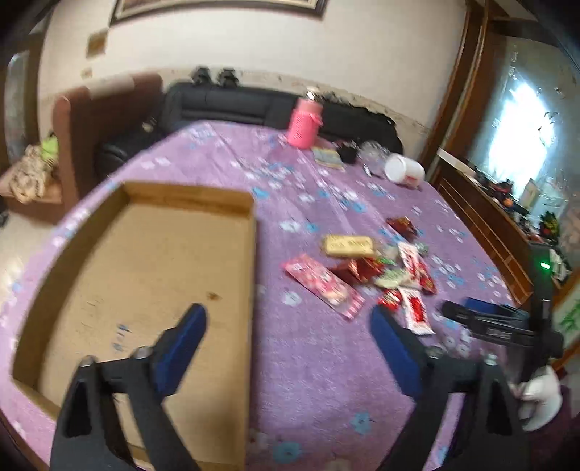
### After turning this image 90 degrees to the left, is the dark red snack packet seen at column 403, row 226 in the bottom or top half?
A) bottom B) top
B

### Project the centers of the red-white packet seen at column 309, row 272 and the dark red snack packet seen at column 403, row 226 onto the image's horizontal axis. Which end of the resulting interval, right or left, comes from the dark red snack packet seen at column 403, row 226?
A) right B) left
A

